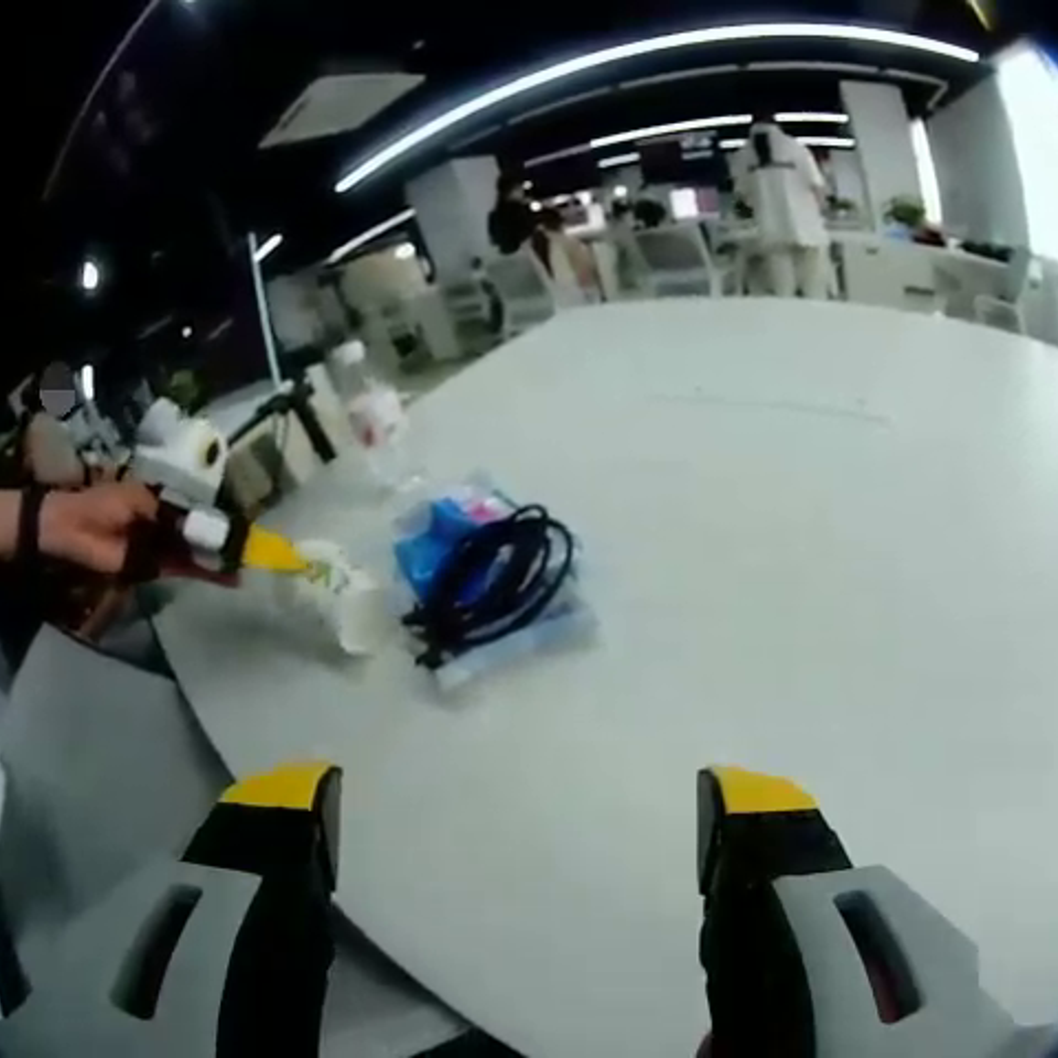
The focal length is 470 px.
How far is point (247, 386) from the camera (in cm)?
62.6
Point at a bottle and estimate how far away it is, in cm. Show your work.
Pixel: (375, 406)
Opposite edges: (351, 424), (403, 404)
Size in pixels = sqrt((403 - 351)^2 + (424 - 404)^2) = 56 px
Real size ≈ 5.9 cm
Distance from the camera = focal length * real size / size in pixels = 470 * 5.9 / 56 = 49.5 cm
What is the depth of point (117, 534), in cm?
27.9
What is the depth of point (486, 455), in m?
0.530
